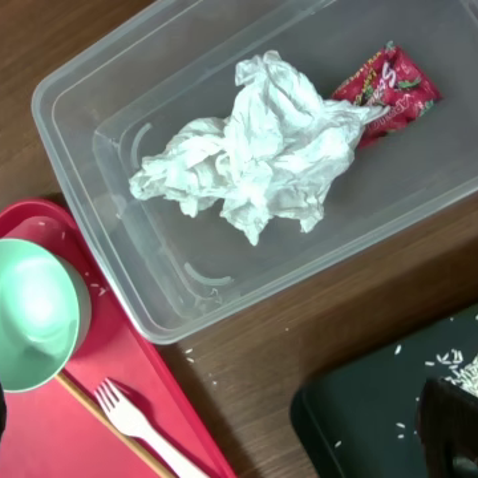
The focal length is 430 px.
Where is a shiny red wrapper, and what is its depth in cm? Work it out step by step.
Location: (389, 84)
Edge pixels: (358, 70), (405, 126)
Size in pixels = √((405 - 358)² + (126 - 70)²) = 73 px
Physical size ≈ 5.3 cm
Distance from the camera = focal length · physical size / size in pixels = 430 · 5.3 / 73 = 31.2 cm
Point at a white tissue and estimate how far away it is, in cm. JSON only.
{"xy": [262, 158], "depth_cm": 30.5}
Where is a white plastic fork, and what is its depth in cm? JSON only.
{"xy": [126, 417], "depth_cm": 35.6}
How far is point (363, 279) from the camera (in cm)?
32.8
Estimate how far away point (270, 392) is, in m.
0.34
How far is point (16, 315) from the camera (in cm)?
38.0
